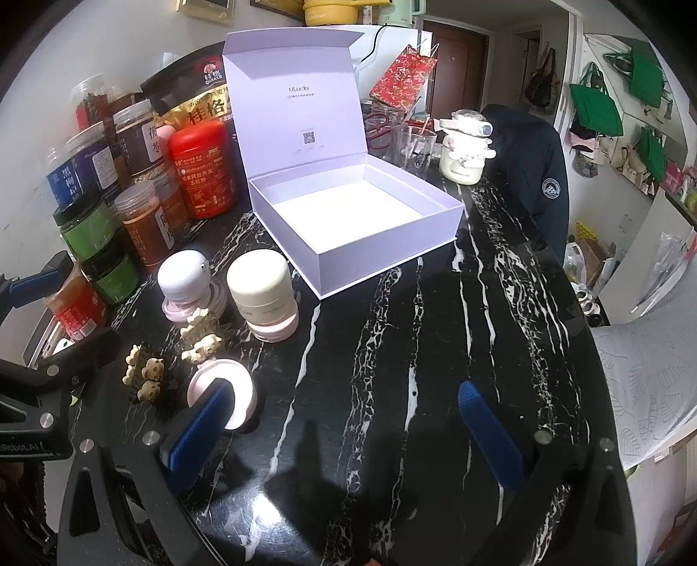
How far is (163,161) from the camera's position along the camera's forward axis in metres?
0.284

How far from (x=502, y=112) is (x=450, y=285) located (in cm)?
76.5

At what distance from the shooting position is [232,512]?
141mm

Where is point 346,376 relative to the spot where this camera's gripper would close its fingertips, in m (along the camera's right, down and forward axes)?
(0.000, 0.028, 0.094)

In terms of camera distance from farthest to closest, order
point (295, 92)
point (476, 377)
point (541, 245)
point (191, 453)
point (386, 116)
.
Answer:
point (386, 116) > point (541, 245) > point (295, 92) > point (476, 377) > point (191, 453)

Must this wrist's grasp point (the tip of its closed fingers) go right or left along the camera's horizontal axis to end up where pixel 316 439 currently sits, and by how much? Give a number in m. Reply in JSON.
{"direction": "left", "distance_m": 0.024}

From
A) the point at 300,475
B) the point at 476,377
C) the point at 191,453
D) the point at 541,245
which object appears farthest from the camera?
the point at 541,245

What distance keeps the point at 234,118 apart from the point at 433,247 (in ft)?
1.128

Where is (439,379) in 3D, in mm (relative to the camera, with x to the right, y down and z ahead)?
(84, 70, 221)

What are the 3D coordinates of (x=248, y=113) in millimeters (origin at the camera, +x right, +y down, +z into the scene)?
(-143, -279, 307)

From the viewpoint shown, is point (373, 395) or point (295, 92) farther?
point (295, 92)

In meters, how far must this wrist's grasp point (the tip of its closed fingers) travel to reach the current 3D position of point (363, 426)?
0.091

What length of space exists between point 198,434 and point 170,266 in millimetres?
181

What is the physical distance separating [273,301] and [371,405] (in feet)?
0.381

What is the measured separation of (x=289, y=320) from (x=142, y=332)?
0.187 metres

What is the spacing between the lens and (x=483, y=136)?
41.2 centimetres

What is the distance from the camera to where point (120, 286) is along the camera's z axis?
256 millimetres

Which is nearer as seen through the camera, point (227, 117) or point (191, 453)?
point (191, 453)

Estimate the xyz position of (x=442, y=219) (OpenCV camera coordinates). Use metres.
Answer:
(0.123, -0.103, 0.311)

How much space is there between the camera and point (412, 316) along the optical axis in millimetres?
268

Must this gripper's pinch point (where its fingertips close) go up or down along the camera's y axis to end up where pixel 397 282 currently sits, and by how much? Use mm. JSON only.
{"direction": "up", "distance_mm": 57}

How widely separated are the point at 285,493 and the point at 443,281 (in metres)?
0.273

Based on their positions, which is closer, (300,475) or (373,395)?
(300,475)

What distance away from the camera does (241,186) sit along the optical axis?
0.440 meters

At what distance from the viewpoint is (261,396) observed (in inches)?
8.21

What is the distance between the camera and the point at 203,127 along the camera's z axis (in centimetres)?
29.8

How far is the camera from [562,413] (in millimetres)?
186
